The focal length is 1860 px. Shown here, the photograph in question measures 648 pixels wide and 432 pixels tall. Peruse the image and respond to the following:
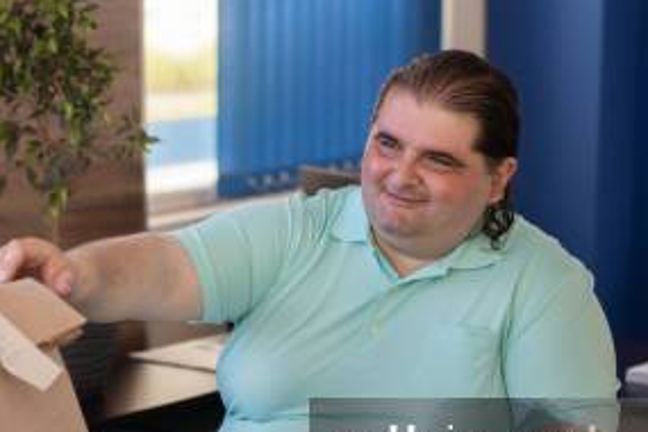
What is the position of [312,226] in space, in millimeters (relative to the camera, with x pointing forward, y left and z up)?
(2702, 17, -15)

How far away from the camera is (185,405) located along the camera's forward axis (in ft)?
12.3

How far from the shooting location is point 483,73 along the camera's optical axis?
2.62 meters

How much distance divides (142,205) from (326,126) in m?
0.94

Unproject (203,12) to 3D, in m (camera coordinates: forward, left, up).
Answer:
(4.74, 0.31, 0.51)

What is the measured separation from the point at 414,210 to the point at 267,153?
2.42m

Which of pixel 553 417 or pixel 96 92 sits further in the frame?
pixel 96 92

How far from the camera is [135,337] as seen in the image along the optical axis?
433 centimetres

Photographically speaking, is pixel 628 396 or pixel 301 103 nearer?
pixel 628 396

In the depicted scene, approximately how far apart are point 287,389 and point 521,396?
1.07 ft

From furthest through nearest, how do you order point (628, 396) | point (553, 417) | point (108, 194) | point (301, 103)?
point (301, 103)
point (108, 194)
point (628, 396)
point (553, 417)

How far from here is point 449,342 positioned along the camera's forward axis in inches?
103

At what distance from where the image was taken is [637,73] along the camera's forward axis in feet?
18.3

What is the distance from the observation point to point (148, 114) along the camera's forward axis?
4.55 metres

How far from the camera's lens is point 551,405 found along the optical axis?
2575 mm

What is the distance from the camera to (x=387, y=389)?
8.61ft

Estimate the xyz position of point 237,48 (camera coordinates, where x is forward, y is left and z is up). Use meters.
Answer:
(4.83, 0.22, 0.43)

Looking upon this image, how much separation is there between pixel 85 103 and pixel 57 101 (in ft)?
0.22

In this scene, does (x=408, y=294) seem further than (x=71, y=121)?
No

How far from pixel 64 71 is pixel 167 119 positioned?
3.28ft

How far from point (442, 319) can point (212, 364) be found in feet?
4.84

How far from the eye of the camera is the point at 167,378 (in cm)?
386

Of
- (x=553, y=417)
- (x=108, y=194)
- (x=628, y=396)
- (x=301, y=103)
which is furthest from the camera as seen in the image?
(x=301, y=103)
